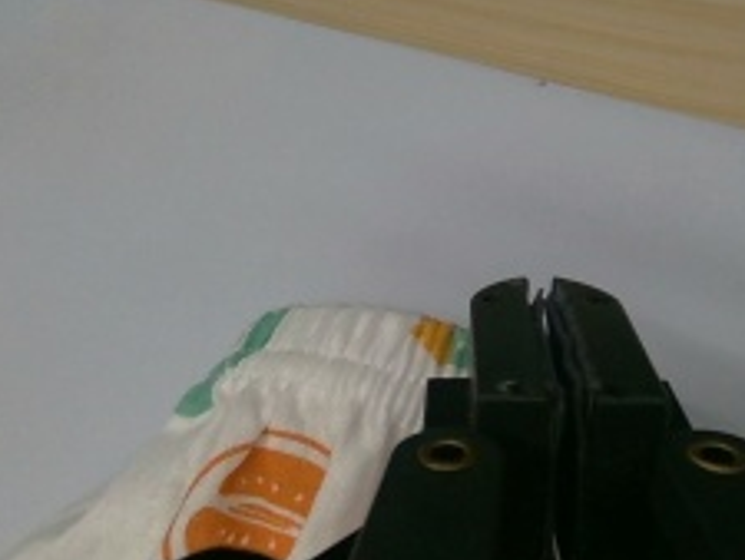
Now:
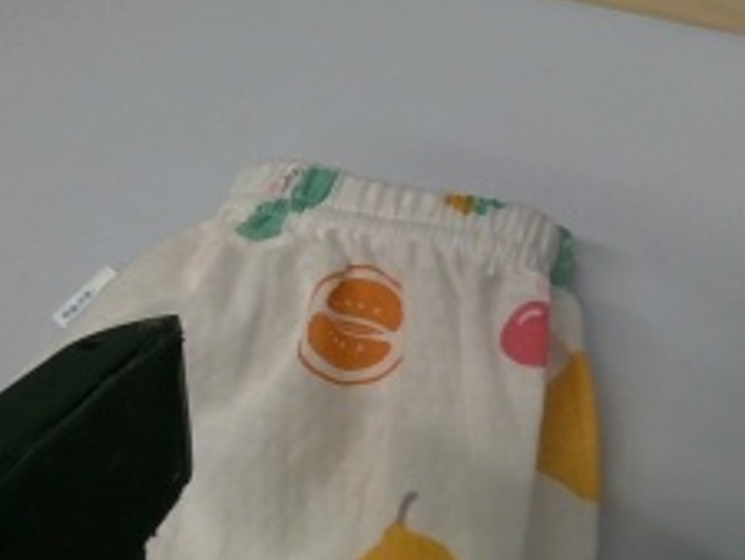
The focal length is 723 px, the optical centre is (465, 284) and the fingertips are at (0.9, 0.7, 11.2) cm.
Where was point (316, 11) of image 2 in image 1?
[358, 117]
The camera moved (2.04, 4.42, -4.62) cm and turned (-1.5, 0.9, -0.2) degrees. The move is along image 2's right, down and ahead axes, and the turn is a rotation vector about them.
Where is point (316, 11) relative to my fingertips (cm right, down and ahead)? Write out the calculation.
Match in image 1: (358, 117)
Lens distortion: small
Without the rotation = (358, 117) rotated by (1.5, -0.9, 0.2) degrees = (346, 96)
Disparity in y = 96 - 11 = 85 px
Pixels from centre = 96 - 284 = -188 px
Depth = (focal length * move down - pixels from centre * move ahead) / disparity = (723 * 4.42 - (-188) * (-4.62)) / 85 = (3195.66 - 868.56) / 85 = 2327.1 / 85 = 27.4 cm
Right of the camera = (x - centre x) * depth / focal length = (316 - 465) * 27.4 / 723 = -5.6 cm
Down from the camera = (y - centre y) * depth / focal length = (11 - 284) * 27.4 / 723 = -10.3 cm
From the fingertips = (right, down, depth) - fingertips = (-5.6, -10.3, 27.4) - (0.9, 0.7, 11.2) = (-6.5, -11.0, 16.2) cm
Between the fingers? no
